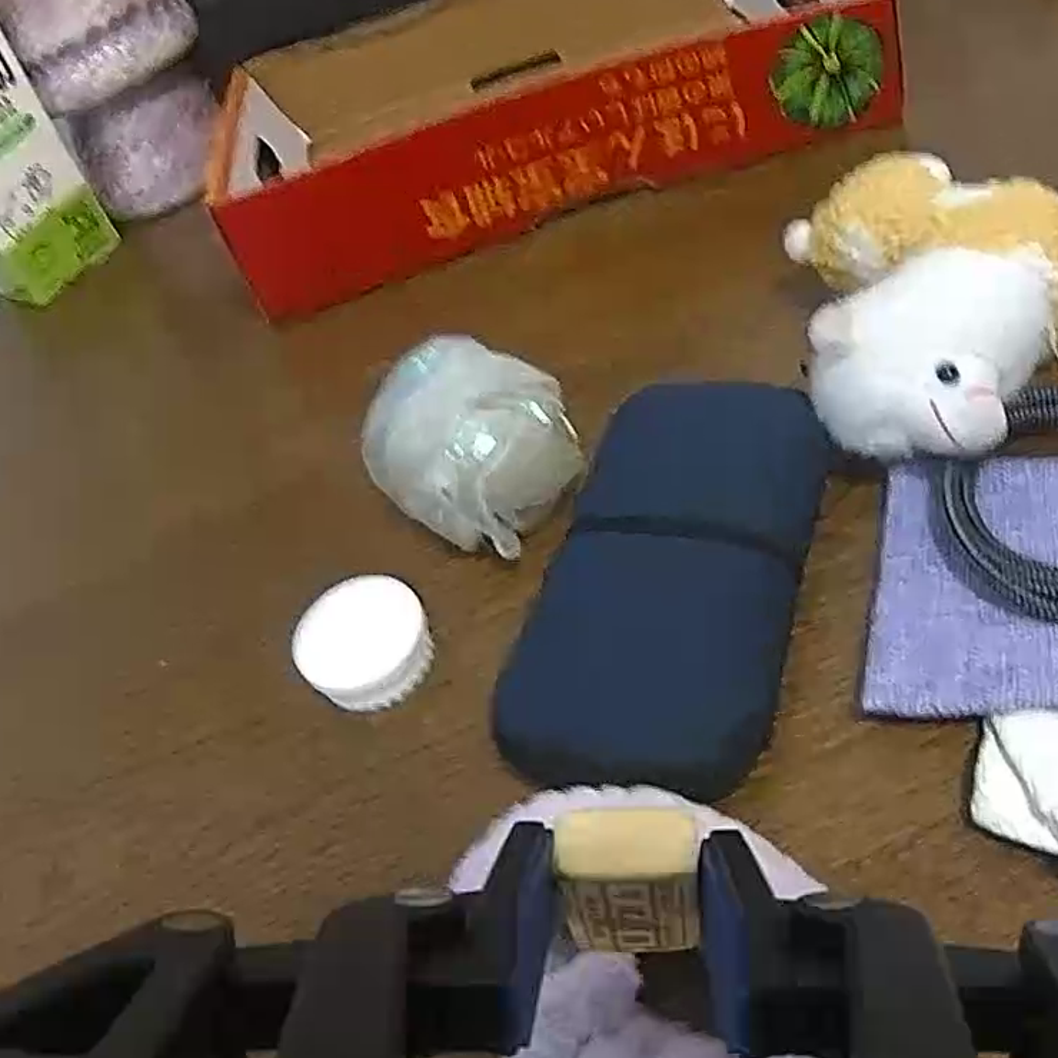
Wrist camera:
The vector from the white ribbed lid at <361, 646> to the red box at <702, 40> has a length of 30.9 cm.
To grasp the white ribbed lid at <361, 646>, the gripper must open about 4.1 cm.
